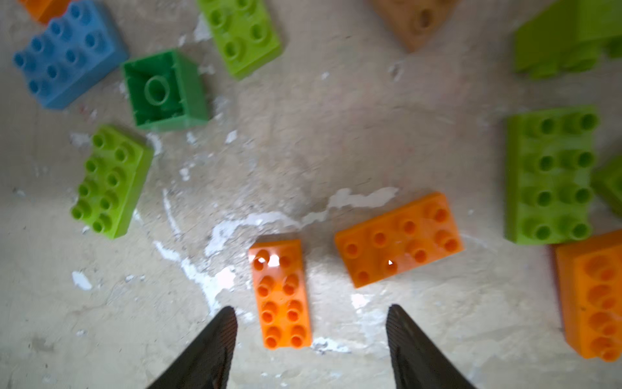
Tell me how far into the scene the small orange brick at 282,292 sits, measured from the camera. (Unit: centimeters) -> The depth is 13.1 cm.
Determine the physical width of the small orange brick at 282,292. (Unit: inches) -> Looks like 1.2 in.
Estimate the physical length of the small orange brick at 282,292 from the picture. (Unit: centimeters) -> I'd put the small orange brick at 282,292 at 6.4 cm.
